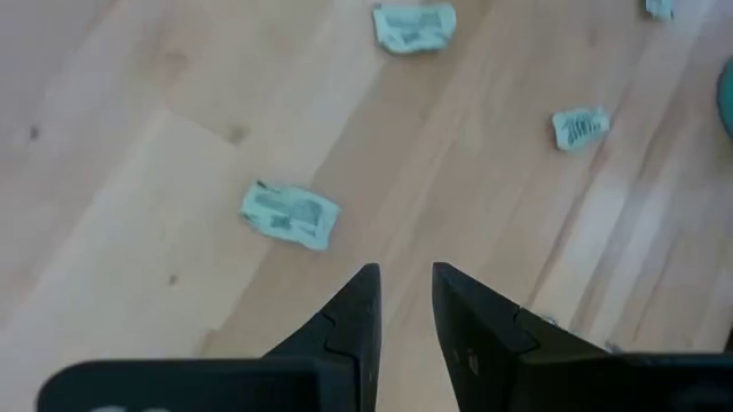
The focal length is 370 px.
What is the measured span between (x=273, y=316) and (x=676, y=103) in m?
0.386

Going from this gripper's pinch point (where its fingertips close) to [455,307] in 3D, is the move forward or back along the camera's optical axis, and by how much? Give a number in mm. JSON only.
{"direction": "back", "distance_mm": 26}

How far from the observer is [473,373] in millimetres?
75

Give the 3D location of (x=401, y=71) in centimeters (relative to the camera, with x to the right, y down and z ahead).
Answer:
(2.1, -9.2, 24.7)

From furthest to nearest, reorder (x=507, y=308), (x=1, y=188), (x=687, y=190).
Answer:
(x=687, y=190)
(x=1, y=188)
(x=507, y=308)

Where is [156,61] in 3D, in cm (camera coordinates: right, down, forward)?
(-11.6, -8.1, 20.0)

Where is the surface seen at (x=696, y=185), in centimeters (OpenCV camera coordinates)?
(30.2, -2.2, 33.8)

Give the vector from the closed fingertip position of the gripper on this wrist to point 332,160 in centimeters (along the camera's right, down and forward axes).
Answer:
(-3.3, -5.0, 12.1)

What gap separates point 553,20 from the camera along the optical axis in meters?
0.289

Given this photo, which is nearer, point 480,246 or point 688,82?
point 480,246

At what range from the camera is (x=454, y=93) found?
25.9 centimetres

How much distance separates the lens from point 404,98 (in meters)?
0.247

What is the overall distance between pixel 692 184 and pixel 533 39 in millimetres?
209

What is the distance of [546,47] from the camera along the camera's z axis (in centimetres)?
28.6

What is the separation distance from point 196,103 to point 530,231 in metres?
0.242

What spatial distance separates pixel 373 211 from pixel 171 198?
0.386ft

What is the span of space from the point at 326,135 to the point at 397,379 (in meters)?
0.164

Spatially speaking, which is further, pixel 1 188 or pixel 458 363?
pixel 1 188

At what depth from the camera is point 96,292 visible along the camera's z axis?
19.0 centimetres

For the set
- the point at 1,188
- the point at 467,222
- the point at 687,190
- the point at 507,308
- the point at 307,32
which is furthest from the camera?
the point at 687,190

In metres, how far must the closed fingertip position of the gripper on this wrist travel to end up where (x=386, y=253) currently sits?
0.132

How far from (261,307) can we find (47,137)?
5.50 inches

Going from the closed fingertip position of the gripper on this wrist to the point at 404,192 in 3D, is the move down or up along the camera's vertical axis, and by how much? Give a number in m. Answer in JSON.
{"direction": "up", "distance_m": 0.030}

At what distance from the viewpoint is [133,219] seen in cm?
19.6

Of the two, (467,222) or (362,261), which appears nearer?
(362,261)

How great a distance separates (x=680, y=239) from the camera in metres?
0.331

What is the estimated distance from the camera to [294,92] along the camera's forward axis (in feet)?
0.733
